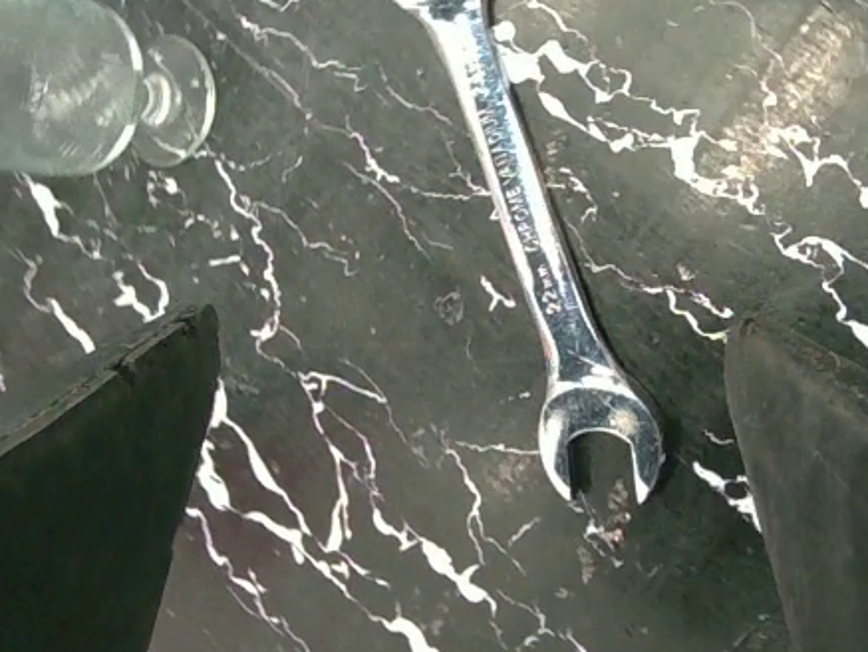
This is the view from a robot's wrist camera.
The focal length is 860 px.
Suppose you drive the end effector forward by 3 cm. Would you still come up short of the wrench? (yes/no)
Yes
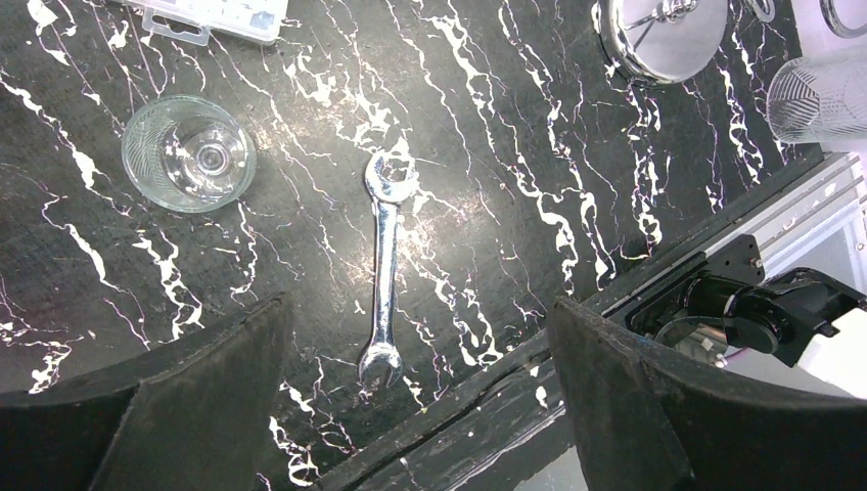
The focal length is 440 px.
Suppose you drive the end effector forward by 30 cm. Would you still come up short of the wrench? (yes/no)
No
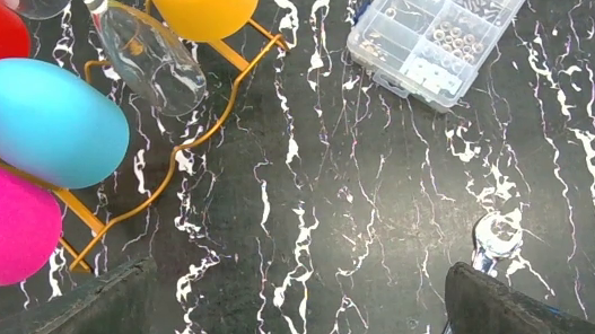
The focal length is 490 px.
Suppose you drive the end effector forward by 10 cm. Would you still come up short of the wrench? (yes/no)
Yes
